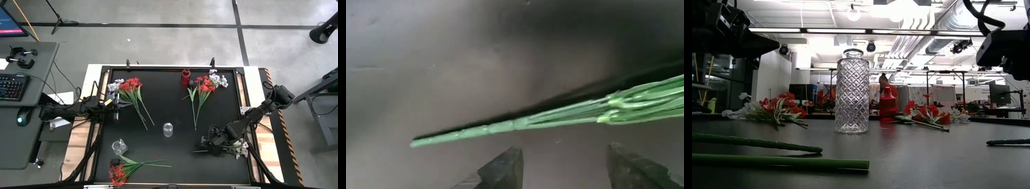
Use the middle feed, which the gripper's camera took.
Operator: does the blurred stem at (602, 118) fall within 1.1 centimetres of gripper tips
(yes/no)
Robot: no
